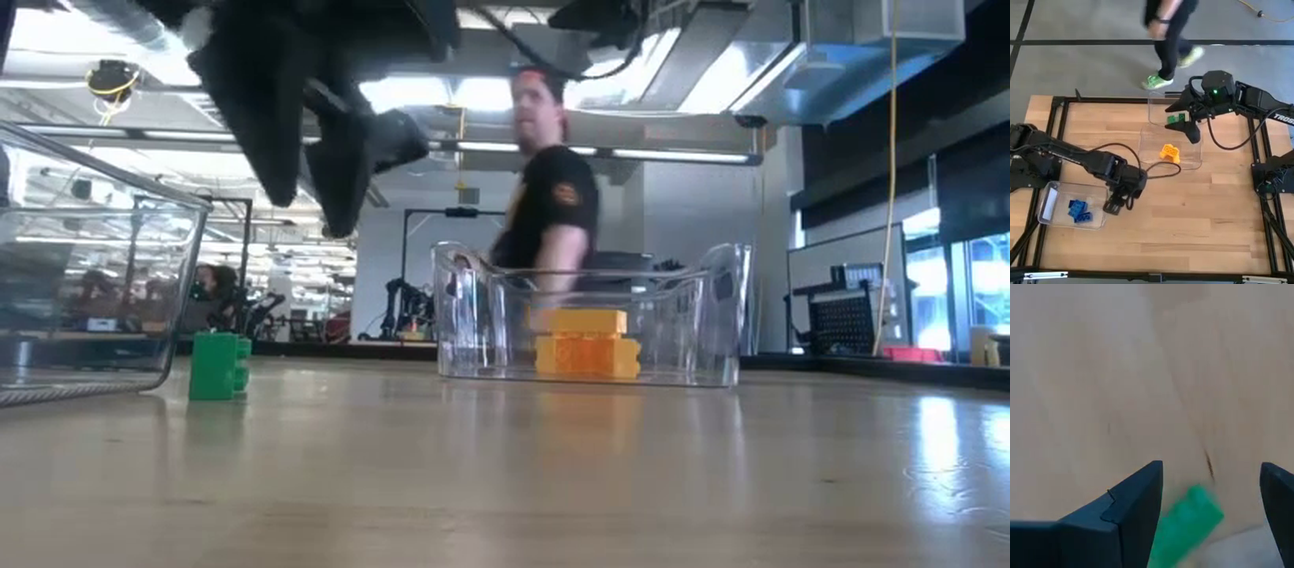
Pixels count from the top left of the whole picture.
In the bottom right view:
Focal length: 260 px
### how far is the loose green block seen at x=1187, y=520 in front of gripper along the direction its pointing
Around 6.9 centimetres.

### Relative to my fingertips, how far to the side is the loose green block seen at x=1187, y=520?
Left by 1.2 centimetres.

